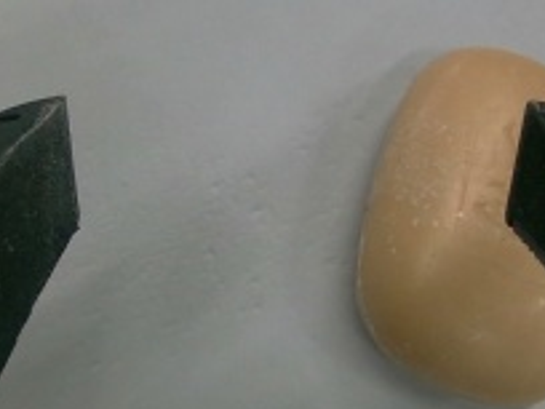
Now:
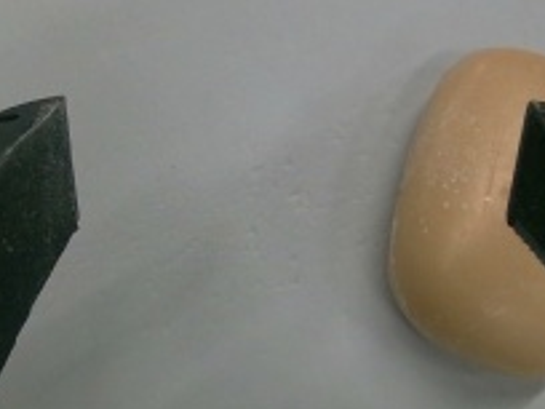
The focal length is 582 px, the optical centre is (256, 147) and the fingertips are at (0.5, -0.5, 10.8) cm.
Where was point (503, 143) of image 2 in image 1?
[477, 152]
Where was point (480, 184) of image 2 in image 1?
[452, 199]
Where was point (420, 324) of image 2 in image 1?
[391, 352]
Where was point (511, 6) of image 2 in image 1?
[487, 1]
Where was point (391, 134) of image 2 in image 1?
[360, 143]
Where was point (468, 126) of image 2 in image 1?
[439, 135]
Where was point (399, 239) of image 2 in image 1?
[366, 259]
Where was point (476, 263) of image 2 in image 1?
[449, 285]
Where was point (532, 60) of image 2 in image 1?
[508, 59]
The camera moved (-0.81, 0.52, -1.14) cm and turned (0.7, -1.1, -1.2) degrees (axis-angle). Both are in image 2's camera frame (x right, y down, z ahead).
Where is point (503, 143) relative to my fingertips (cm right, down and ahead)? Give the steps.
Same point in image 1: (477, 152)
Lens distortion: small
With the camera's turn undone = (477, 152) rotated by (-0.7, 1.1, 1.2) degrees = (490, 164)
Shift in y = 164 - 143 = 21 px
Pixels from centre = 164 - 147 = 17 px
Depth = (focal length × move down - pixels from centre × move ahead) / shift = (582 × 0.52 - 17 × (-1.14)) / 21 = (302.64 - (-19.38)) / 21 = 322.02 / 21 = 15.3 cm
Right of the camera = (x - centre x) × depth / focal length = (503 - 256) × 15.3 / 582 = 6.5 cm
Down from the camera = (y - centre y) × depth / focal length = (143 - 147) × 15.3 / 582 = -0.1 cm
From the fingertips = (right, down, depth) - fingertips = (6.5, -0.1, 15.3) - (0.5, -0.5, 10.8) = (6.0, 0.4, 4.5) cm
Would the fingertips close on that exact spot? no
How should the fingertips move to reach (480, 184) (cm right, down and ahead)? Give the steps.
Same point in image 1: (452, 199)
Lens distortion: small
With the camera's turn undone = (452, 199) rotated by (-0.7, 1.1, 1.2) degrees = (464, 211)
Shift in y = 211 - 184 = 27 px
Pixels from centre = 211 - 147 = 64 px
Depth = (focal length × move down - pixels from centre × move ahead) / shift = (582 × 0.52 - 64 × (-1.14)) / 27 = (302.64 - (-72.96)) / 27 = 375.6 / 27 = 13.9 cm
Right of the camera = (x - centre x) × depth / focal length = (480 - 256) × 13.9 / 582 = 5.3 cm
Down from the camera = (y - centre y) × depth / focal length = (184 - 147) × 13.9 / 582 = 0.9 cm
From the fingertips = (right, down, depth) - fingertips = (5.3, 0.9, 13.9) - (0.5, -0.5, 10.8) = (4.8, 1.4, 3.1) cm
Would the fingertips close on that exact spot? no
